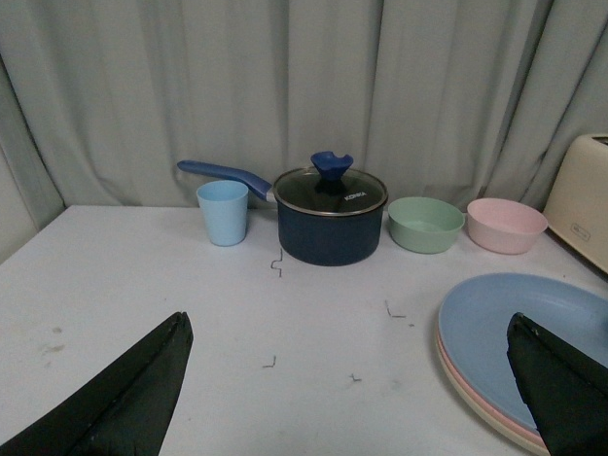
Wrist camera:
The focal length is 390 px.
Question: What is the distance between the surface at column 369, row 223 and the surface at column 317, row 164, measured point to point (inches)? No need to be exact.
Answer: 4

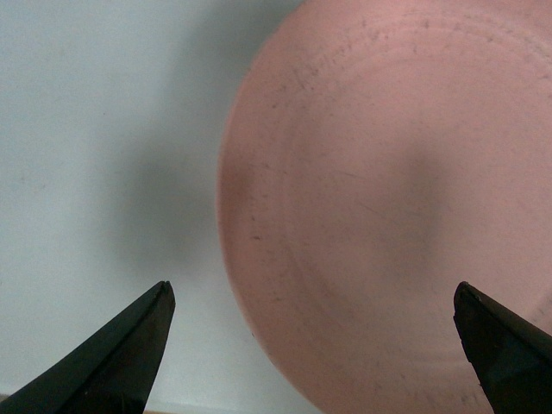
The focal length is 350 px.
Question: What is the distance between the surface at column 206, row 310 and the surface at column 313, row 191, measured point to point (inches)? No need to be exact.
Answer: 3

